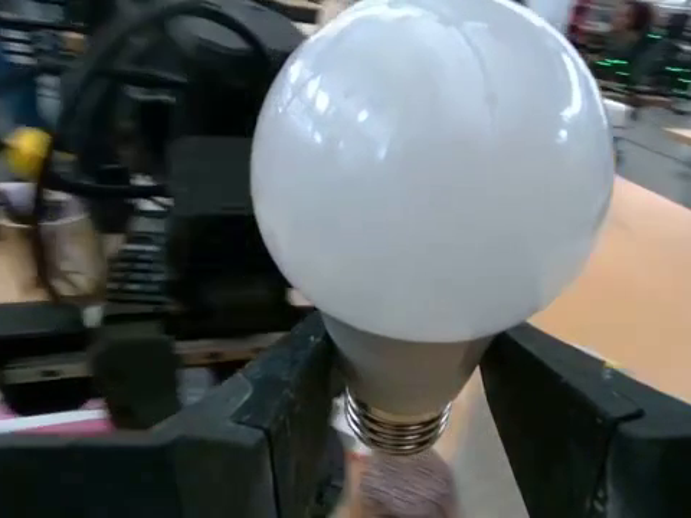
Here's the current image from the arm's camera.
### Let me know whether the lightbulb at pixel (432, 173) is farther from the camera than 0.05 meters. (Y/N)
Y

